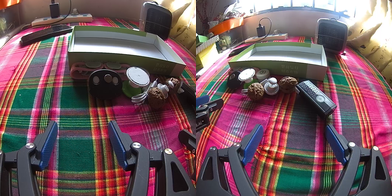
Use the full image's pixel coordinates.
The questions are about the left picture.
I'm about to grab the black oval holder at (105, 84). How wide is it, in cm?
I'd say 4.5 centimeters.

Which is the closer of the two, the small fan heater at (156, 19) or the black oval holder at (105, 84)?
The black oval holder is nearer.

Which sits in front relative to the camera, the black remote at (45, 33) or the pink silicone strip at (80, 69)?
The pink silicone strip sits closer.

